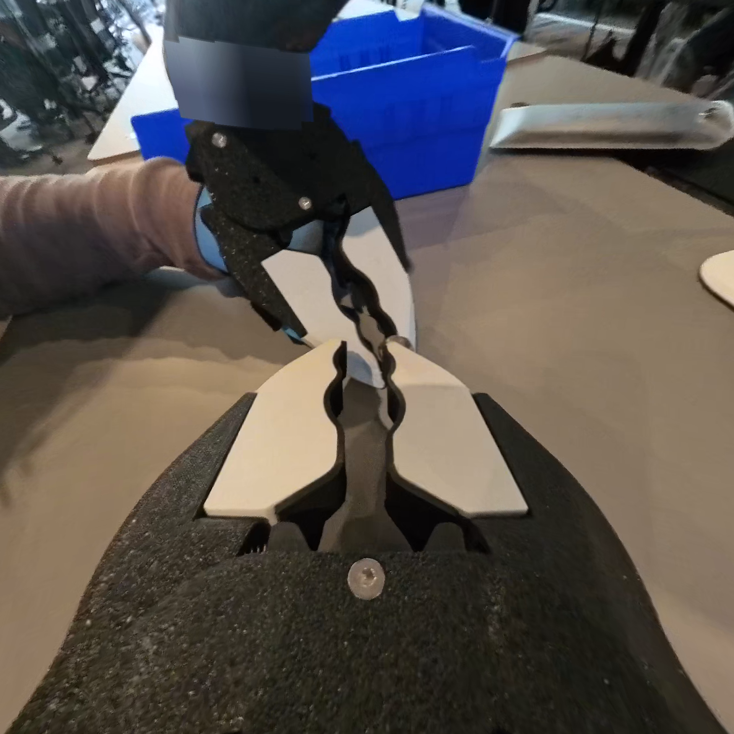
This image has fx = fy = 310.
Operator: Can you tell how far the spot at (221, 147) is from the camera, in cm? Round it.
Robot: From where the picture was taken, the spot at (221, 147) is about 14 centimeters away.
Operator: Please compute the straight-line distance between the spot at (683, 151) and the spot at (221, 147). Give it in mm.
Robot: A string stretched from the spot at (683, 151) to the spot at (221, 147) would measure 424 millimeters.
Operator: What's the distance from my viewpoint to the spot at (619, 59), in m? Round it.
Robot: The camera is separated from the spot at (619, 59) by 1.62 meters.
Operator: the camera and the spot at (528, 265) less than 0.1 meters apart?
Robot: No
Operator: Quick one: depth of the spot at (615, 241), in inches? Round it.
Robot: In camera coordinates, the spot at (615, 241) has a depth of 9 inches.
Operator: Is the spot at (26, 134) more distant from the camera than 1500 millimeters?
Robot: Yes
